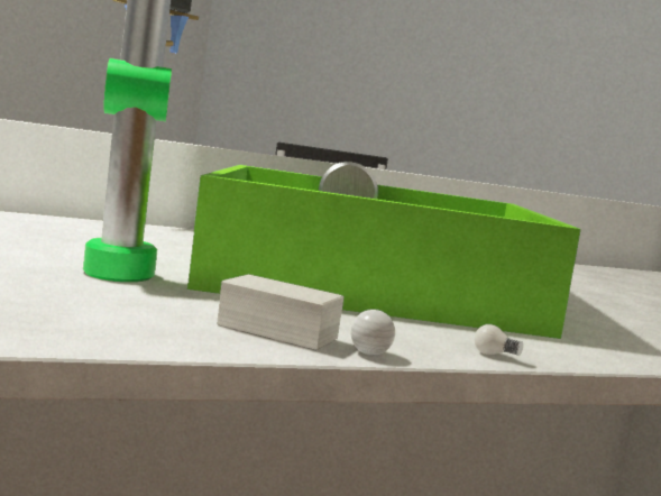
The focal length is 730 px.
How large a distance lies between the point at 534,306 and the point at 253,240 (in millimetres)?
306

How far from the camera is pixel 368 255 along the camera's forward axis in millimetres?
759

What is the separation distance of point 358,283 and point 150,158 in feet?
0.832

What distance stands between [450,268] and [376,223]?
9.2cm

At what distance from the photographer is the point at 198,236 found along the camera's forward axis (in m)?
0.758

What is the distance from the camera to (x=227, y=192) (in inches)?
29.57

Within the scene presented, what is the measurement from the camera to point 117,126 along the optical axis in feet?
2.460

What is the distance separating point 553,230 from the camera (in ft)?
2.470

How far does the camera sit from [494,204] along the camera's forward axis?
1.037 meters

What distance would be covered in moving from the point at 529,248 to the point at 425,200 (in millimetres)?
298

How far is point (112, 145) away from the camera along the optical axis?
2.483 feet

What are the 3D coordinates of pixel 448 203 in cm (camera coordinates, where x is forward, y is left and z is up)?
(103.7, -17.0, 6.4)

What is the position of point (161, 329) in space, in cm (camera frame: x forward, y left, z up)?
(61.4, 14.1, -6.8)

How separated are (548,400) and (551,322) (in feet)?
0.470

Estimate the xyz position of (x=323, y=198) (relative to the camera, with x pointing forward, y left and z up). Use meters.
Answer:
(0.751, 0.007, 0.052)

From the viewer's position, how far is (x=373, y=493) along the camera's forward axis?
4.597ft

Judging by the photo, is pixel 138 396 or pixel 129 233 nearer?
pixel 138 396

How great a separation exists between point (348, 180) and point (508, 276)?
0.811 feet

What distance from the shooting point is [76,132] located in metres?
1.129
